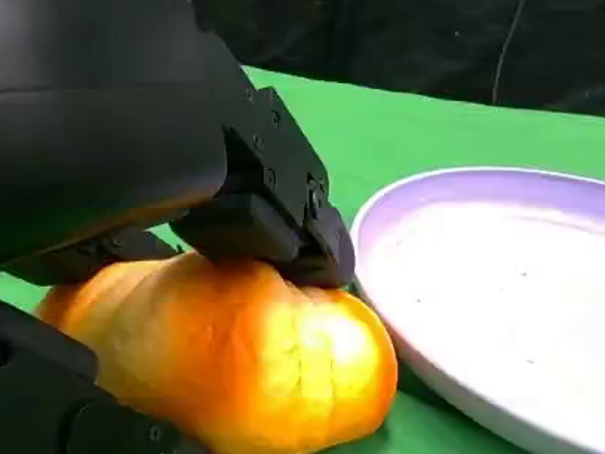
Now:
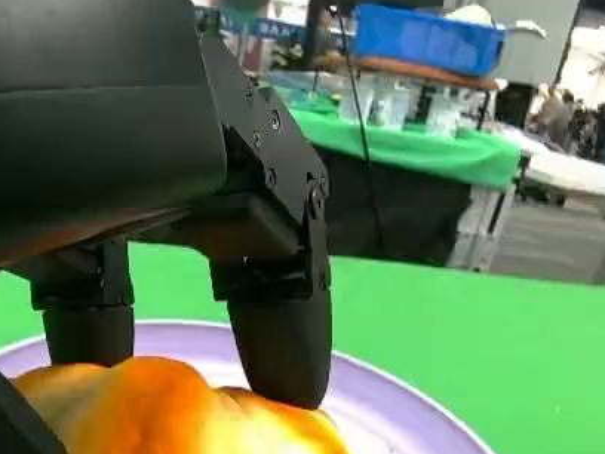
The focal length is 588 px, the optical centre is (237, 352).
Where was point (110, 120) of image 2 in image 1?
on the gripper
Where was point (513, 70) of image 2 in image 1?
out of view
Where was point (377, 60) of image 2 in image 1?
out of view
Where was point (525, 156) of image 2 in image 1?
out of view
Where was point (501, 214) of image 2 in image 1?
out of view
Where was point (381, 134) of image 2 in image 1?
out of view
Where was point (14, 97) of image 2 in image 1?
on the gripper
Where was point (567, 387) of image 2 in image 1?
out of view
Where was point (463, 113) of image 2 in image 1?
out of view
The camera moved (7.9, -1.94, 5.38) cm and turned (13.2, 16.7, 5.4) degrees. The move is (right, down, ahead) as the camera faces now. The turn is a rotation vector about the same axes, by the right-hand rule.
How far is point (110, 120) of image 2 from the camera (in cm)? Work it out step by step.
Match in image 1: it moves with the camera, so can't triangulate
Estimated depth ~ 7.3 cm
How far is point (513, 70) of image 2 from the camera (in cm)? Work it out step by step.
Match in image 1: out of view, so can't triangulate
Estimated depth ~ 100.9 cm
